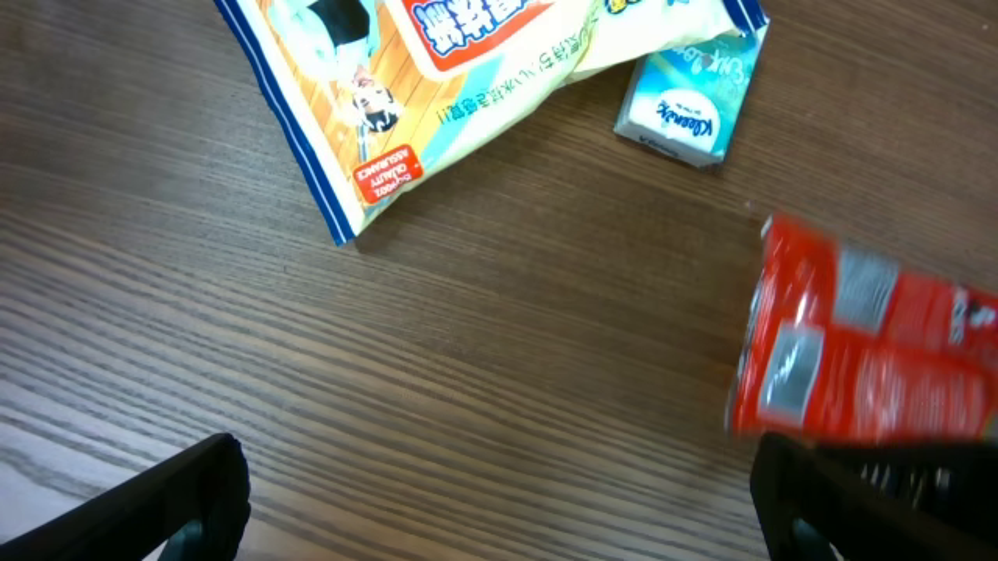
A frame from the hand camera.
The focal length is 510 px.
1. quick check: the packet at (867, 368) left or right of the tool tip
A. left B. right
B
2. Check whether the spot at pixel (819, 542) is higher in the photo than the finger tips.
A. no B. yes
A
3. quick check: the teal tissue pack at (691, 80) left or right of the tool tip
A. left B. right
B
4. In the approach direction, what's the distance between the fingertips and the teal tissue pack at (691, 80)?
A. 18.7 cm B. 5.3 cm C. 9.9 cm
A
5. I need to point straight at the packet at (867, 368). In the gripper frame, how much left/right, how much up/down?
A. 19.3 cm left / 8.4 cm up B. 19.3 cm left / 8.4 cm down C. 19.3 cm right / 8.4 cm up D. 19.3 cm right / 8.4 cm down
D
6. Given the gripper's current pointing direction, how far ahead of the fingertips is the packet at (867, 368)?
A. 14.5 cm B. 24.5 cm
A
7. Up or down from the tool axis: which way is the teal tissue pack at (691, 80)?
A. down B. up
B
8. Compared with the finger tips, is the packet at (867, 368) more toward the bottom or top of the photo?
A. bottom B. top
B
